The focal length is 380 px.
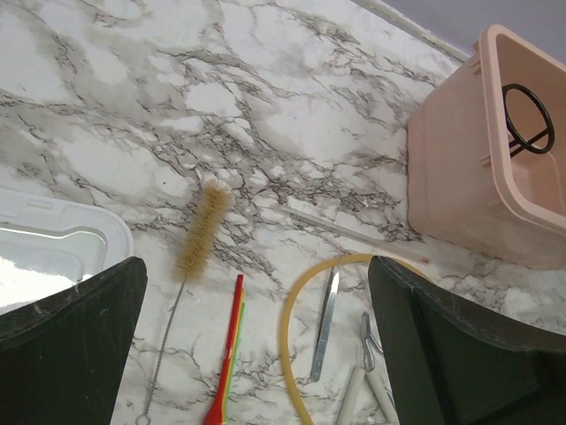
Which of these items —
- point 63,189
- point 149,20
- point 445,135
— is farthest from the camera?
point 445,135

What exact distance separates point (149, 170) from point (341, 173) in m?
0.209

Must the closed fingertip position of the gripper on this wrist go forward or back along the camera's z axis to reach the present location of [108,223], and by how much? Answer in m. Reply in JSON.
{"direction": "forward", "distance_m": 0.150}

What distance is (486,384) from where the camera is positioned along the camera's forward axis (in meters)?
0.070

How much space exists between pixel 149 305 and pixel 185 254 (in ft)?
0.166

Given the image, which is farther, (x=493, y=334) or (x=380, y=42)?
(x=380, y=42)

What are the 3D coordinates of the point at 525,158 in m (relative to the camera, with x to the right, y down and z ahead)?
(0.369, -0.081, 0.583)

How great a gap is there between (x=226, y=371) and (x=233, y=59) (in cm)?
31.6

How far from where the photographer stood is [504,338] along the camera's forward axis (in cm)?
7.1

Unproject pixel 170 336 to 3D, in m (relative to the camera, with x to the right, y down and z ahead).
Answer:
(-0.091, 0.100, 0.305)

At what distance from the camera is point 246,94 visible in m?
0.411

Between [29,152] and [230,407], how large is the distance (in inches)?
10.30

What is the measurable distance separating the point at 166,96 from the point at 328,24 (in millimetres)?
258

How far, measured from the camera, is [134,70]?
36.3cm

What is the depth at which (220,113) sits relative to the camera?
390mm

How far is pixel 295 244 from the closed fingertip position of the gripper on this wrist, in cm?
23.5

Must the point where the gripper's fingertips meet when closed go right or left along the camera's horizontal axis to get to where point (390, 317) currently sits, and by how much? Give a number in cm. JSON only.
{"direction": "right", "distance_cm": 4.4}

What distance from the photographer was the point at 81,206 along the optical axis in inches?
11.61

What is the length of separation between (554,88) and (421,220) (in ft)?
0.782

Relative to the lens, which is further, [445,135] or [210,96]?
[445,135]

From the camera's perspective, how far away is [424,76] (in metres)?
0.564

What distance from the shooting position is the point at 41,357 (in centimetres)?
8.0

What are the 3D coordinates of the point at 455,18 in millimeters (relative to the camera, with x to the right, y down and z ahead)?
(269, -302, 598)

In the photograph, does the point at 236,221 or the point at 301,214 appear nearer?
the point at 236,221

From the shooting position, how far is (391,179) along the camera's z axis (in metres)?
0.468

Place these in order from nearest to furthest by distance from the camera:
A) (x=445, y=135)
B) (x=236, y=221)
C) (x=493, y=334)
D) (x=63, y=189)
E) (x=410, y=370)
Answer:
(x=493, y=334) < (x=410, y=370) < (x=63, y=189) < (x=236, y=221) < (x=445, y=135)

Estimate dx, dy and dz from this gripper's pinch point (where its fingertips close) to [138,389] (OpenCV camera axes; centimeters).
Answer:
(-10.0, 11.3, 13.6)
